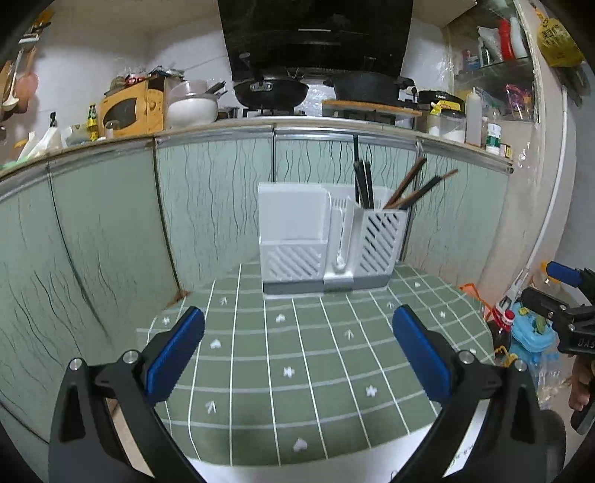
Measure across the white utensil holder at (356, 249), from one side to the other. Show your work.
True size ≈ 18.6 cm
Opposite edges: (333, 185), (333, 289)
Size in pixels = 289 - 185 = 104 px
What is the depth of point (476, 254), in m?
0.715
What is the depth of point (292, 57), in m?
0.877
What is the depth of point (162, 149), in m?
0.669
